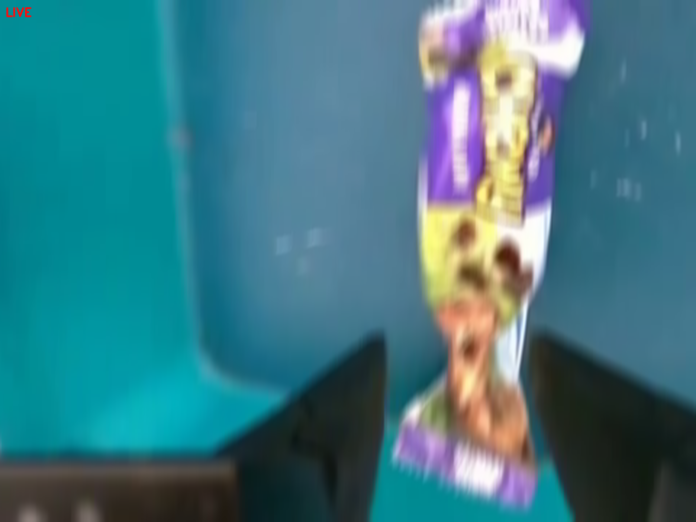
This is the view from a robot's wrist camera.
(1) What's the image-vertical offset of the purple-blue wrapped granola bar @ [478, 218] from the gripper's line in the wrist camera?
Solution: Up by 2.9 cm
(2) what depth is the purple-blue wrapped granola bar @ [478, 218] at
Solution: Roughly 10.6 cm
